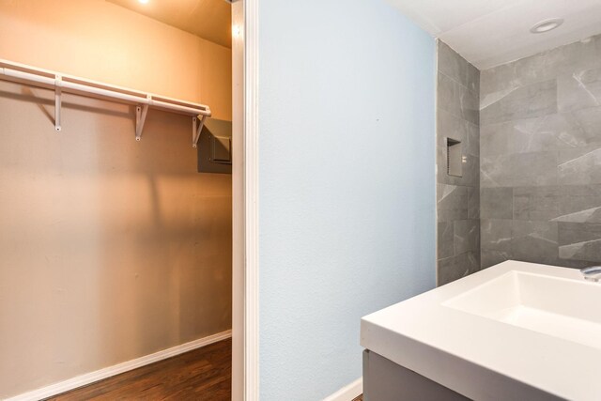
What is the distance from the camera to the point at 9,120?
4.95 ft

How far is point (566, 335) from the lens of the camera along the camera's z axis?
2.88ft

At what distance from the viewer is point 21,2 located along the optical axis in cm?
153

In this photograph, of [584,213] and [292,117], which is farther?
[584,213]

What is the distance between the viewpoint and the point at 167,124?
2027 mm

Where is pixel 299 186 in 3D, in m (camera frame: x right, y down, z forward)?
(-0.01, -0.06, 1.30)

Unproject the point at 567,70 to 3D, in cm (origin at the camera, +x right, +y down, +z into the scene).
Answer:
(204, -99, 216)

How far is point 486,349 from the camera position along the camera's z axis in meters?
0.55

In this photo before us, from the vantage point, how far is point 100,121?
177 centimetres

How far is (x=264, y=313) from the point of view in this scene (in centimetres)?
118

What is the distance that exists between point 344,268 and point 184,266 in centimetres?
127

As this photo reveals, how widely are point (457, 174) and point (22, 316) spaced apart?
3.06 metres

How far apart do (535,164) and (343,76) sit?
1916 mm

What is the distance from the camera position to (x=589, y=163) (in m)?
2.06

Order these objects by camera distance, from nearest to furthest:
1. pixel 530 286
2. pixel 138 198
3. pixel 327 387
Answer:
pixel 530 286
pixel 327 387
pixel 138 198

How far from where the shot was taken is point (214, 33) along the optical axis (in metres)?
2.10

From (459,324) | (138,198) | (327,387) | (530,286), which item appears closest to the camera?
(459,324)

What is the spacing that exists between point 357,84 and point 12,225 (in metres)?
2.01

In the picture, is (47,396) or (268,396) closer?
(268,396)

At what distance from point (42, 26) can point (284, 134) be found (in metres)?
1.57

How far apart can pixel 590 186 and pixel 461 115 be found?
1020 mm

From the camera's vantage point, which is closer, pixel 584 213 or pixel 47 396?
pixel 47 396

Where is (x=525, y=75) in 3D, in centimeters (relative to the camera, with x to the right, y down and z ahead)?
(188, -104, 236)
